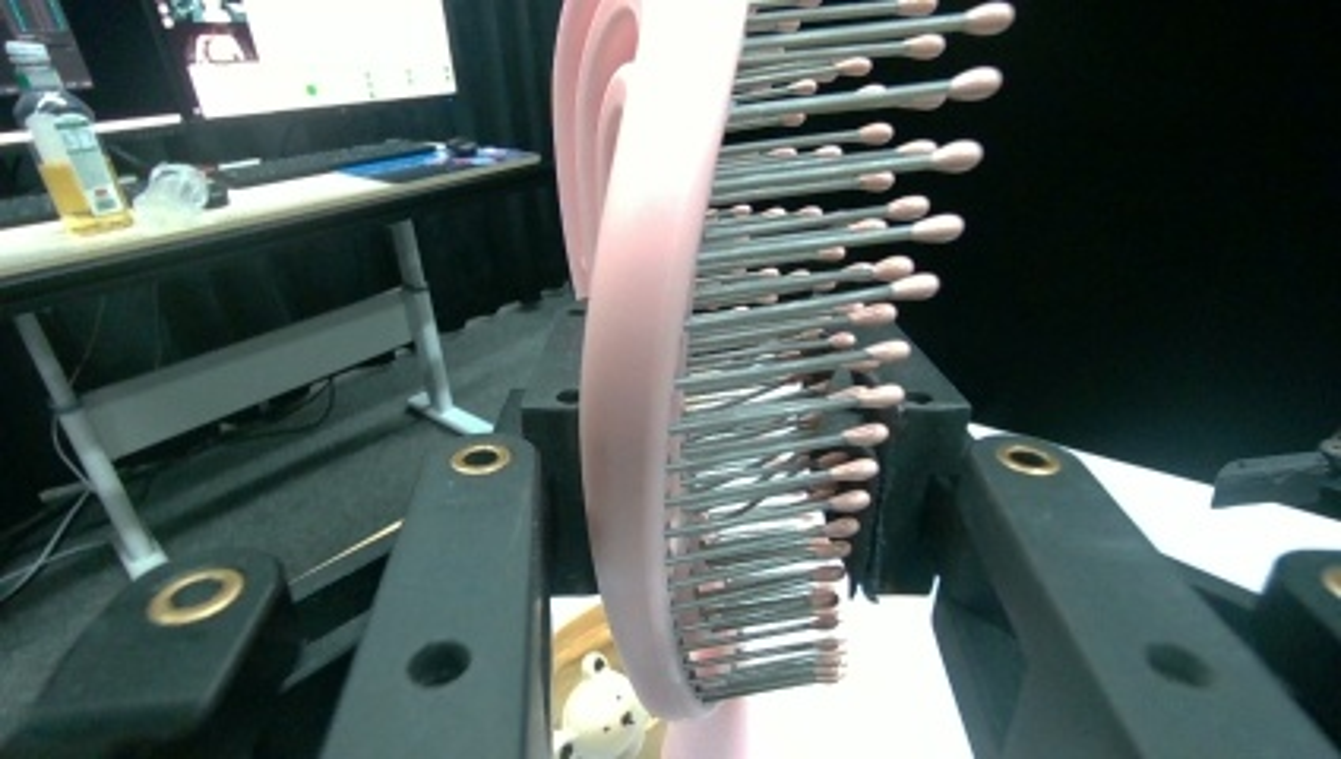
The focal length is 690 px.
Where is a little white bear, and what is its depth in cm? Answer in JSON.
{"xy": [608, 719], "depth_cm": 22.8}
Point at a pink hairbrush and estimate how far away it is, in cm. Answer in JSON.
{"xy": [751, 573], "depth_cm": 9.0}
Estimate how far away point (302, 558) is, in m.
1.462
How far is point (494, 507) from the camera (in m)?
0.069
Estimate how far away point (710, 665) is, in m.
0.093
